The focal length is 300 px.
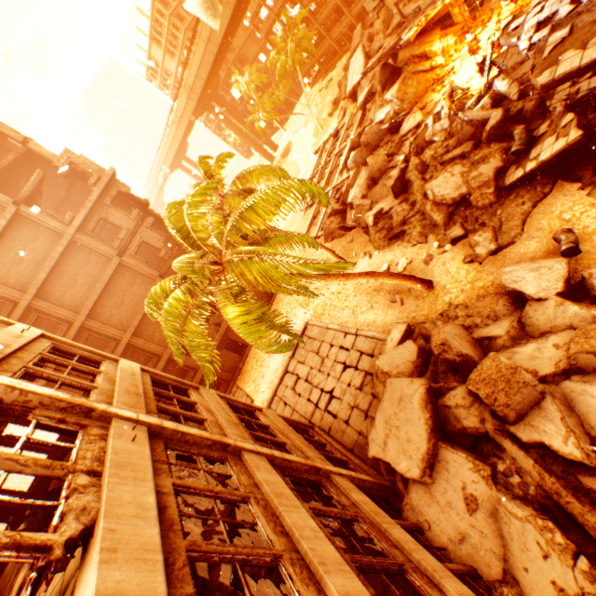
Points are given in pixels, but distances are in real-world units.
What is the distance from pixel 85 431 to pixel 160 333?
1923cm

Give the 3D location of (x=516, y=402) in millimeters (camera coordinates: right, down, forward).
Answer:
(5041, 2418, 6879)

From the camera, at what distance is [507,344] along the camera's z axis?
908cm

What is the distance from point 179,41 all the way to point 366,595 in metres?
83.2

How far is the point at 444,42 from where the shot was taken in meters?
20.0

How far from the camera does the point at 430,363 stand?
10742mm

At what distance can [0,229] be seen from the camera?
18203 mm

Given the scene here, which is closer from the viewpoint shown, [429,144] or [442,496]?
[442,496]

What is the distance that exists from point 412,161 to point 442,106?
13.2ft

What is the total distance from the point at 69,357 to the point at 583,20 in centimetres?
1792

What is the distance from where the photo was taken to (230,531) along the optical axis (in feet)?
19.0

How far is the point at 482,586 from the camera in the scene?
23.0ft

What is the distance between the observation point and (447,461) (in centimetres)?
805

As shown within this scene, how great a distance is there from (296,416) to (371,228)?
38.4ft

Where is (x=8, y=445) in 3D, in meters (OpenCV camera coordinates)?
(-8.76, 4.47, 9.02)

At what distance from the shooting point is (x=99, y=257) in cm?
2106

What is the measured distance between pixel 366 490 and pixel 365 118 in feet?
100

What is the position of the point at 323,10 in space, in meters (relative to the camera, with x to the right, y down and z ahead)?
(3.87, -43.38, 45.00)

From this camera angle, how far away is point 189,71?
152ft

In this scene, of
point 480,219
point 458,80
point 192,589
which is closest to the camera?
point 192,589

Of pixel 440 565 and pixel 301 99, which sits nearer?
pixel 440 565

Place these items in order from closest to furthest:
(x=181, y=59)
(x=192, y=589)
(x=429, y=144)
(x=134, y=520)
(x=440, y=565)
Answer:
(x=192, y=589), (x=134, y=520), (x=440, y=565), (x=429, y=144), (x=181, y=59)

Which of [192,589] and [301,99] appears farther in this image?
[301,99]
